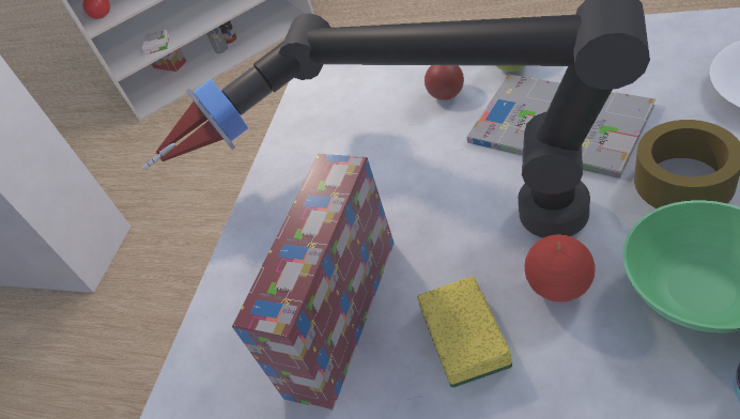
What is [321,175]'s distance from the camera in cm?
68.3

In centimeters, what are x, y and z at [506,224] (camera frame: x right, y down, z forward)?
(16.1, 1.8, 77.7)

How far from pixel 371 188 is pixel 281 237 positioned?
12.4cm

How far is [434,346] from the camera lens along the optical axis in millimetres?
692

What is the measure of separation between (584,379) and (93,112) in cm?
219.3

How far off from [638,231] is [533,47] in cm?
22.5

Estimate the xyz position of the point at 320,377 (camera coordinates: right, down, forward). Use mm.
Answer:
(-48, 163, 630)

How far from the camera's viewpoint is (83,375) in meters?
1.59

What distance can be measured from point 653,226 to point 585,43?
0.775 feet

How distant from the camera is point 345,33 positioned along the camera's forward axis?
77.8cm

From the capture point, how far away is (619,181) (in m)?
0.78

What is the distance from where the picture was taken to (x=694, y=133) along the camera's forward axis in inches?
29.61

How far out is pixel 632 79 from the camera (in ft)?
1.87

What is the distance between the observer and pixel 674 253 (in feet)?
2.28

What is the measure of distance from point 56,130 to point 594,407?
4.830 ft

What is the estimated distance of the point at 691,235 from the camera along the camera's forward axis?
691 millimetres

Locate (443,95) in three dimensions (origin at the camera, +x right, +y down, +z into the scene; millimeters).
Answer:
(103, -162, 923)
